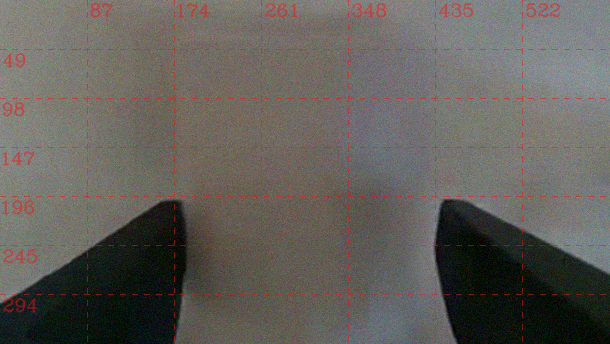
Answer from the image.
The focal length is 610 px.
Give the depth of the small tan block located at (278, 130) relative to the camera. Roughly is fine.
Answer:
Somewhere near 12 centimeters.
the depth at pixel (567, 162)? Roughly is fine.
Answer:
It's roughly 14 centimeters from the lens.
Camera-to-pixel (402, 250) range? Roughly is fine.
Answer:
14 centimeters, roughly.
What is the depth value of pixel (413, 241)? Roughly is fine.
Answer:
Close to 14 centimeters.
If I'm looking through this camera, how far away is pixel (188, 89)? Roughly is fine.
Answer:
Pixel (188, 89) sits about 12 centimeters away.
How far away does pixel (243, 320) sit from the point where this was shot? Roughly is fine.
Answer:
It's roughly 13 centimeters from the lens.
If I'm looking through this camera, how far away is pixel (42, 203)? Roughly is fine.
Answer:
12 centimeters or so.
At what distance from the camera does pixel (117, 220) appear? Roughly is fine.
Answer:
Depth: 13 centimeters.
